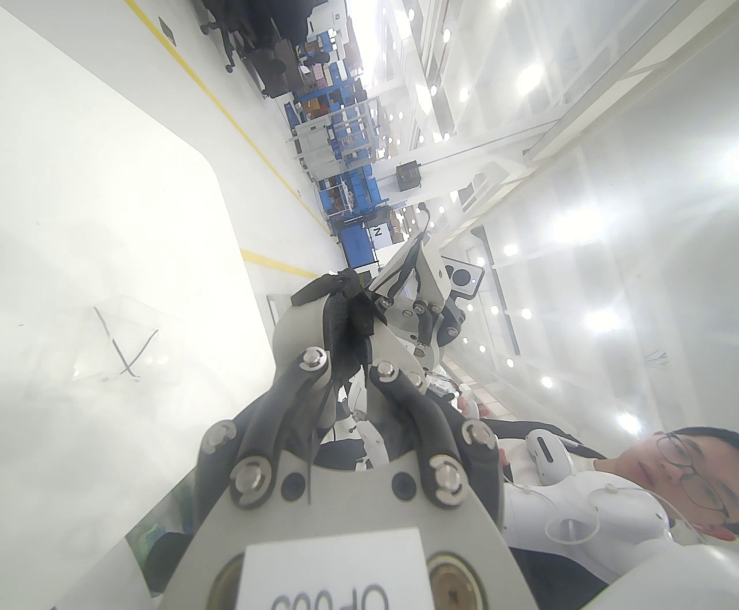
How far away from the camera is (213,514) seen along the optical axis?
5.8 centimetres

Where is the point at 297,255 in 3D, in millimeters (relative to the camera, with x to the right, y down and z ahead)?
(-755, -623, 3323)

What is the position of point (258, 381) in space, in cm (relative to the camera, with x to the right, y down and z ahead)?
(-22.0, 17.8, 58.4)

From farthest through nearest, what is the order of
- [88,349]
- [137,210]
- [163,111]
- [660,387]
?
1. [660,387]
2. [163,111]
3. [137,210]
4. [88,349]

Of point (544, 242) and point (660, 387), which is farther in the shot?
point (544, 242)

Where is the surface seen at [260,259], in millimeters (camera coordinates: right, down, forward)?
(-854, -398, 2318)

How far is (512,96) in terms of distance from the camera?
4.437 metres

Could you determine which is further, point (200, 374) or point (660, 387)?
point (660, 387)

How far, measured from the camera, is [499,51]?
4.326 meters

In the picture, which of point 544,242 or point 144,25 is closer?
point 144,25

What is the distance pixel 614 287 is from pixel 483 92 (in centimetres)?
411.4

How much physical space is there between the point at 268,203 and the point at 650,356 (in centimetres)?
539.8

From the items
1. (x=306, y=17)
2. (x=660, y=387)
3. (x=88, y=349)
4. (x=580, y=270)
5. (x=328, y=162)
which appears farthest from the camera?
(x=328, y=162)

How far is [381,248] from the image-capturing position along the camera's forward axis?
6331 mm

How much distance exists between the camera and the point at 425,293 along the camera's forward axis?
0.184 meters

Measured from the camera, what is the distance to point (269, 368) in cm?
64.5

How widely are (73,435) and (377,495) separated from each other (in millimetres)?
348

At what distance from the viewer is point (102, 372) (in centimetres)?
28.9

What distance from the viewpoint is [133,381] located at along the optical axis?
319mm

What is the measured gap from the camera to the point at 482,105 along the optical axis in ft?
16.262

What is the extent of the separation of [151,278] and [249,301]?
10.18 inches

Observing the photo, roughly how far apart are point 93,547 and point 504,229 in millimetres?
6797

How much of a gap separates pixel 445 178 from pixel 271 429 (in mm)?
6048
